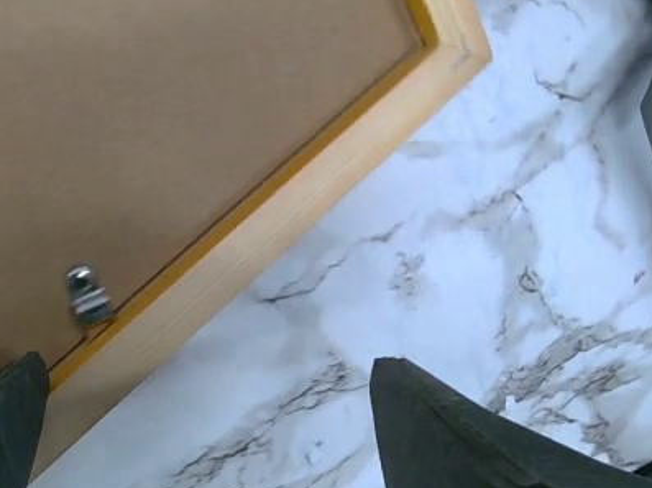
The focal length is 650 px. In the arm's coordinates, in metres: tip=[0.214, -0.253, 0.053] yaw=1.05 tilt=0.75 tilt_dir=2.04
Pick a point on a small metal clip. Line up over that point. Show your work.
Small metal clip: at (89, 298)
Spot straight below the gripper: (172, 341)
Gap right in the image ≈ -0.021 m
Gap up in the image ≈ 0.014 m
Image right, in the arm's axes = (cos(yaw), sin(yaw)) = (cos(1.05), sin(1.05)) = (0.498, 0.867)
Image up, in the arm's axes = (-sin(yaw), cos(yaw)) = (-0.867, 0.498)
Move = gap right × image right + gap up × image up = -0.021 × (0.498, 0.867) + 0.014 × (-0.867, 0.498) = (-0.023, -0.011) m
Goal = tip + move = (0.214, -0.253) + (-0.023, -0.011) = (0.191, -0.264) m
Length of the move = √((-0.023)² + (-0.011)²) = 0.025 m
Already lined up (within 0.02 m)? 0.025 ≥ 0.02, so no
